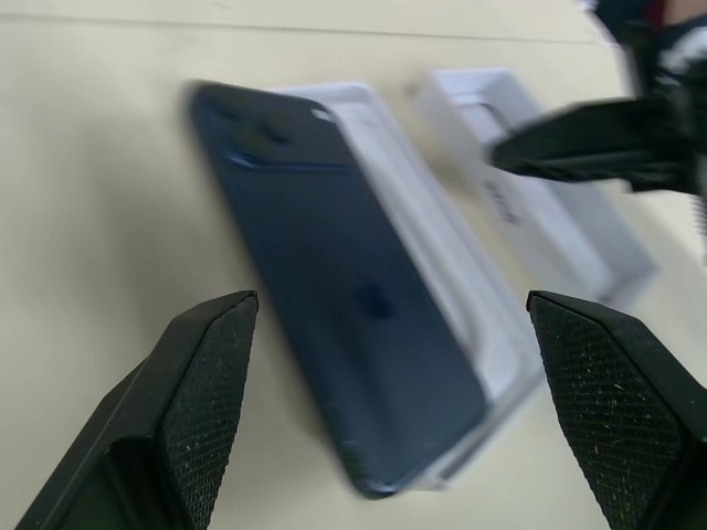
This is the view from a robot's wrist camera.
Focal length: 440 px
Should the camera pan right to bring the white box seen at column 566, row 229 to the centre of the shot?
Yes
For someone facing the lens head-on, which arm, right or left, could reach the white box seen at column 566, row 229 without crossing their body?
Left
